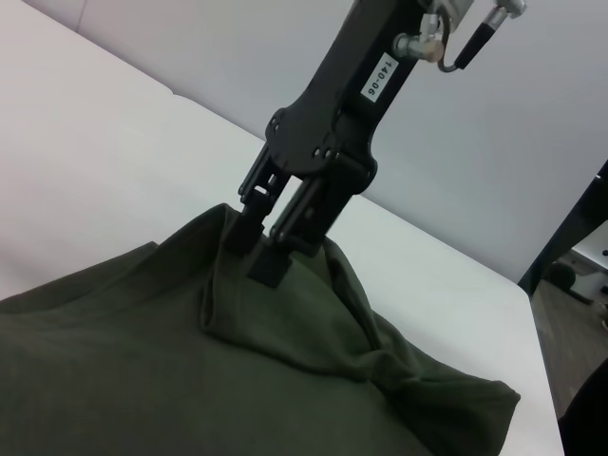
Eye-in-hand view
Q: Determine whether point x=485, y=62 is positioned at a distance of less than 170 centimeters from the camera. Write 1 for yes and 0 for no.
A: 1
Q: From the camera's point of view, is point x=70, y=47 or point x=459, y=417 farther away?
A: point x=70, y=47
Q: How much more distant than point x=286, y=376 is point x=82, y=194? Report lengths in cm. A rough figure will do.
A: 15 centimeters
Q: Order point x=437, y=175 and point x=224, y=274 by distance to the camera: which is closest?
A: point x=224, y=274
